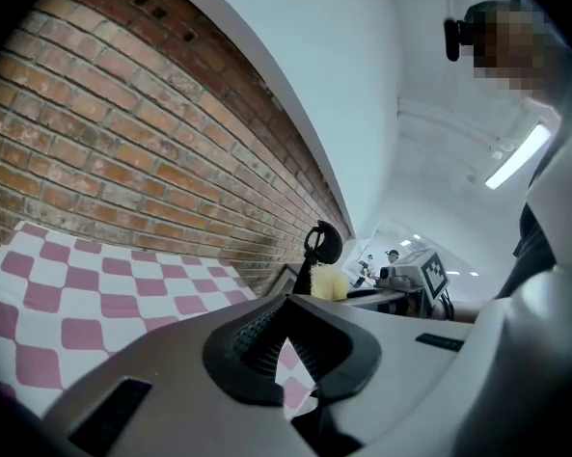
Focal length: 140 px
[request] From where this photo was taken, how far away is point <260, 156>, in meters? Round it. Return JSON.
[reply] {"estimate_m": 0.54}
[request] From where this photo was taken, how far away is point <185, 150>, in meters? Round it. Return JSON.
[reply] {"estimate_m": 0.34}
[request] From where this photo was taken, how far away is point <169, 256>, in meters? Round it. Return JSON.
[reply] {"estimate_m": 0.44}
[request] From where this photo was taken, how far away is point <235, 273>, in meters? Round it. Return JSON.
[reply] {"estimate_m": 0.63}
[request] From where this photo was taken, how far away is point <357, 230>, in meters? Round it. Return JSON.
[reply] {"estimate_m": 2.25}
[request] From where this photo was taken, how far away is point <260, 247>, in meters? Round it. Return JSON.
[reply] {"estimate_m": 0.84}
